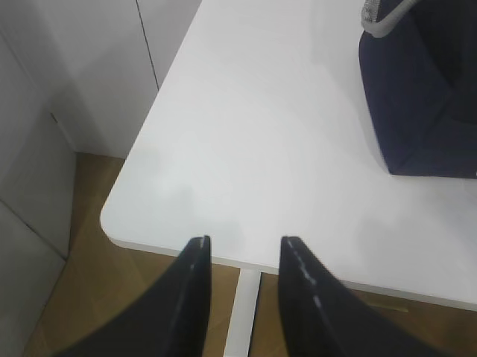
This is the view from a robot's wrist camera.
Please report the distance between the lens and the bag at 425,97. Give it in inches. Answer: 12.2 in
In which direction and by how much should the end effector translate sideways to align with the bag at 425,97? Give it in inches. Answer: right: 6.0 in
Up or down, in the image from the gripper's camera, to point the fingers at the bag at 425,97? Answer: up
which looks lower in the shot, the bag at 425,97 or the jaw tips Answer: the jaw tips
